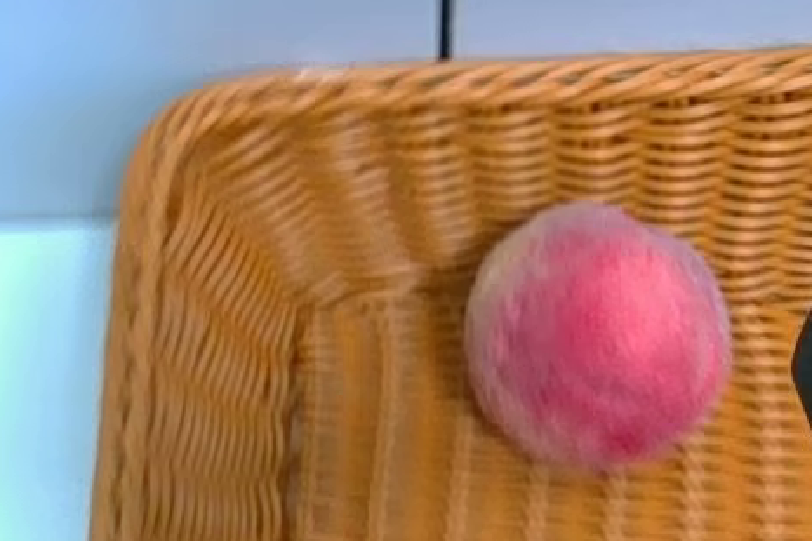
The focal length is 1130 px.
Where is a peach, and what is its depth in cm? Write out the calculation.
Location: (595, 305)
Edge pixels: (476, 284), (717, 400)
Size in the image = √((717 - 476)² + (400 - 284)²) = 267 px
True size ≈ 7.0 cm
Depth = focal length × true size / size in the image = 1130 × 7.0 / 267 = 29.6 cm
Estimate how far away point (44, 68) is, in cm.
32.7
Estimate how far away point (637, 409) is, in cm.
28.9
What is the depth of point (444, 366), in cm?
36.1
